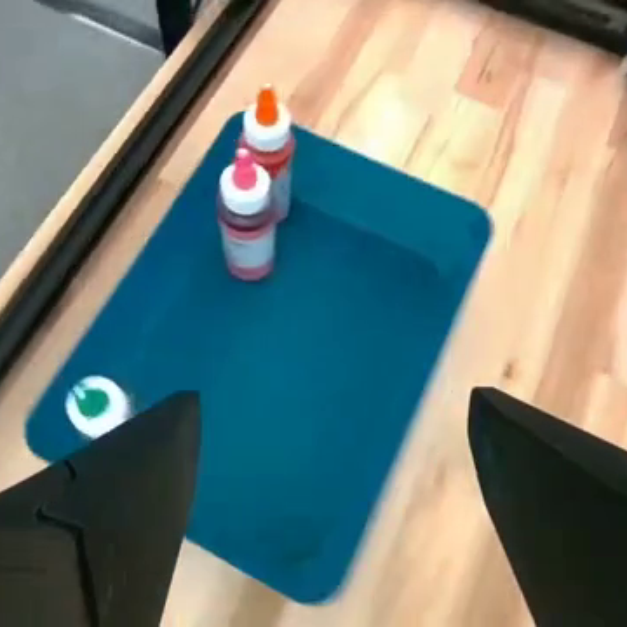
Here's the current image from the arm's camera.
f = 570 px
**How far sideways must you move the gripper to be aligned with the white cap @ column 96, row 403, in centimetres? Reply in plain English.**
Roughly 10.2 cm to the left.

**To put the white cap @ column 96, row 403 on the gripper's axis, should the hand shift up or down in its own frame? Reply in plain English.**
It's down in the gripper's frame.

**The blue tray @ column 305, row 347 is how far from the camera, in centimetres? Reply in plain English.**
I'd say 39.0 cm.

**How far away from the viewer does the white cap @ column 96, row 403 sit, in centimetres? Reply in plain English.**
26.8 cm.

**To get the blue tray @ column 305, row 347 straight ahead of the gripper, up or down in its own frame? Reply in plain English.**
Shift down.

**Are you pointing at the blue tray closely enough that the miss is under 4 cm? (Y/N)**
N

